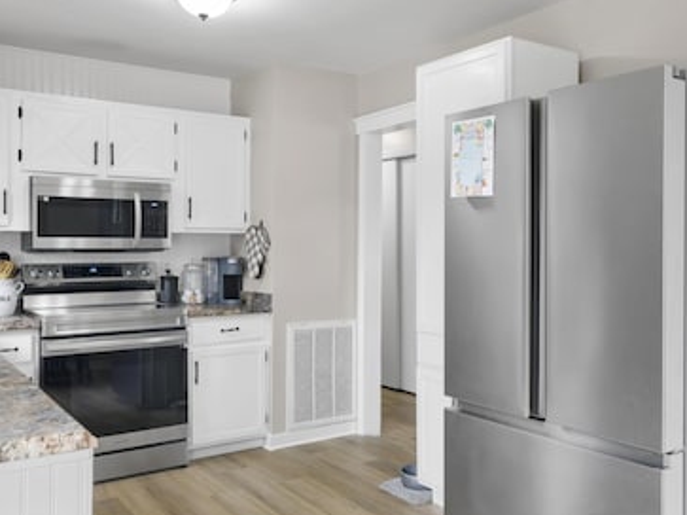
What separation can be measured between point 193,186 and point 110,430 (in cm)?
158

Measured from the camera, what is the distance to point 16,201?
156 inches

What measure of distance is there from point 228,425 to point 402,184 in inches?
110

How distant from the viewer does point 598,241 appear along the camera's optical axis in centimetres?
211

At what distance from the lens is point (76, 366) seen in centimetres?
384

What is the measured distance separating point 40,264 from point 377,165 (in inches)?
88.0

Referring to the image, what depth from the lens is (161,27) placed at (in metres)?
3.78

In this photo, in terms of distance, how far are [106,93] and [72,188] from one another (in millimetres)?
822

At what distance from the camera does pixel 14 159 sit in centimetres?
395

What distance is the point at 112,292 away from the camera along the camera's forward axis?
14.2 feet

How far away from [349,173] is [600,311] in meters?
2.89

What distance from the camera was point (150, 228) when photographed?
170 inches

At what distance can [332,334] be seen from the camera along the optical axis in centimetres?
469

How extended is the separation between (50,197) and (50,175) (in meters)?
0.14

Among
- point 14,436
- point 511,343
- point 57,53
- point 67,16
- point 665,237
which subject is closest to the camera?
point 14,436

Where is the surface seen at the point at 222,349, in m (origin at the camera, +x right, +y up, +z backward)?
(-0.75, -0.57, -4.34)

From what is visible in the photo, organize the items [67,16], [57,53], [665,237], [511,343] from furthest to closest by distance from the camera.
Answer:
[57,53] > [67,16] > [511,343] > [665,237]

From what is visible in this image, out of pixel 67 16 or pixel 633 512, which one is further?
pixel 67 16

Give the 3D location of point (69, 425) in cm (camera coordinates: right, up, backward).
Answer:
(-59, -36, -152)

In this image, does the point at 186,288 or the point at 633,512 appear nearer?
the point at 633,512

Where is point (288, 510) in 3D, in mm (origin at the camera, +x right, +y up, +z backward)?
(-269, -1268, -3455)

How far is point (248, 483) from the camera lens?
3.84 meters
